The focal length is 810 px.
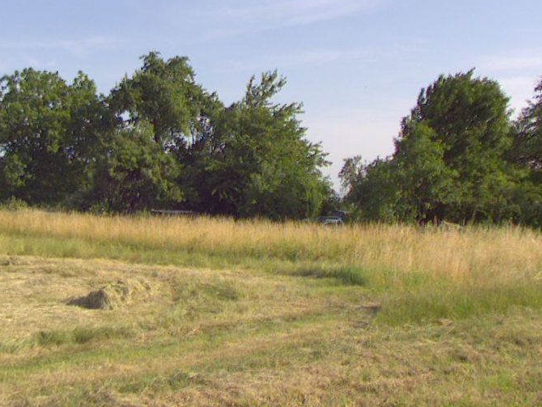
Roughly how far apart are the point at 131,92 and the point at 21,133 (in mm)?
9379

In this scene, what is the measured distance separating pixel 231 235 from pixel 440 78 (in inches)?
792

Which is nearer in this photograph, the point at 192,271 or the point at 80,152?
the point at 192,271

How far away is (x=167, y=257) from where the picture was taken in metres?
24.2

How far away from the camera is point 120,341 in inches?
456

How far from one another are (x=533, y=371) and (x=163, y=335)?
5292 mm

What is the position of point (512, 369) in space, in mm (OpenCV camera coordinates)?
(2599, 1781, 9675)

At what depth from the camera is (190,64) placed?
61760mm

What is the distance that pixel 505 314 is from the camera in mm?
15477

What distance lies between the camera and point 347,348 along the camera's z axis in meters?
11.1

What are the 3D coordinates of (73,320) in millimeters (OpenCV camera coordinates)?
(-3331, 1900, 13337)

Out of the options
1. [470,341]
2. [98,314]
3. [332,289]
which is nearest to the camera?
[470,341]

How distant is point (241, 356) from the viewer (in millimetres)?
9714

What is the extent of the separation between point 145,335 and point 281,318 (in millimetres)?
2686

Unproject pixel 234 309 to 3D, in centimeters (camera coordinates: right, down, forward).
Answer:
(-69, 185, 1487)

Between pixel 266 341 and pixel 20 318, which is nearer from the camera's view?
pixel 266 341

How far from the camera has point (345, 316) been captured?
45.8 feet

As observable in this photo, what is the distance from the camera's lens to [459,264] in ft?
64.3

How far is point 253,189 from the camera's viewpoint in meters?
42.8

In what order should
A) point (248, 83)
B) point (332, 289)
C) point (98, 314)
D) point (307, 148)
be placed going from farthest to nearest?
point (307, 148), point (248, 83), point (332, 289), point (98, 314)

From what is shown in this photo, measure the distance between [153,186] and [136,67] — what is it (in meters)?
19.3

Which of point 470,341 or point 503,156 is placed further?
point 503,156

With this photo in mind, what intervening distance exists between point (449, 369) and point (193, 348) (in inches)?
129
